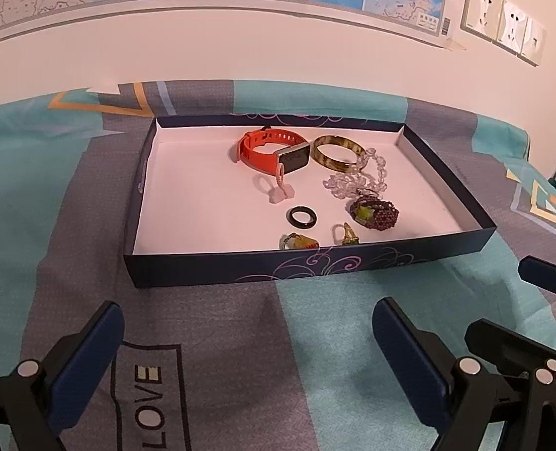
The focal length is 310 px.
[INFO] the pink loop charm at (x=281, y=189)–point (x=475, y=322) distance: 181 millimetres
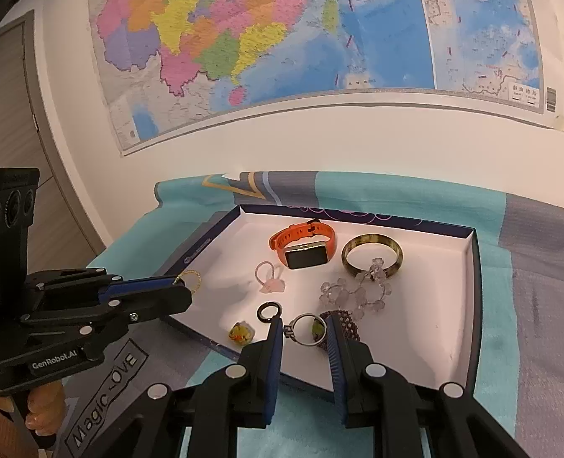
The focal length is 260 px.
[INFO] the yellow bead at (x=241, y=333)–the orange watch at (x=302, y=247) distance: 101 millimetres
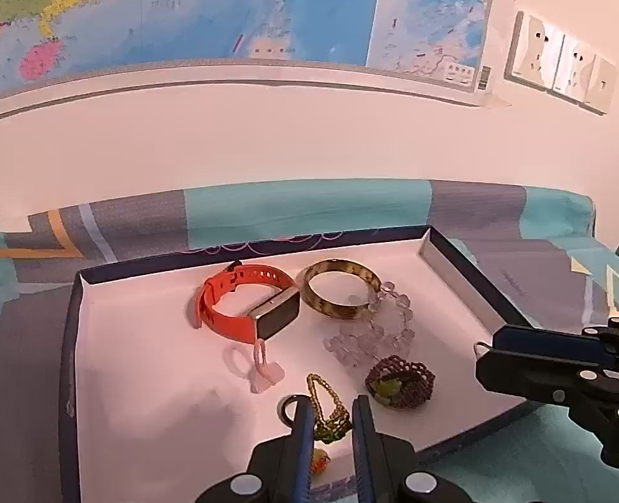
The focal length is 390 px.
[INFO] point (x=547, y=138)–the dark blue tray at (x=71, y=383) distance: 580 millimetres
